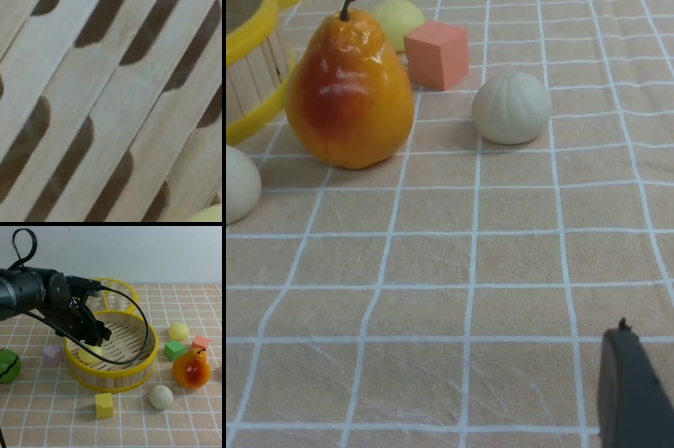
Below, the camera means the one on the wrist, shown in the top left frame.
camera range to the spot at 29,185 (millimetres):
168
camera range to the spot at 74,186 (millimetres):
171
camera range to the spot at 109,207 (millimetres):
171
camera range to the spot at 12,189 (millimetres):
166
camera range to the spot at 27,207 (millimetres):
166
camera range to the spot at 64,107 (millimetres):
175
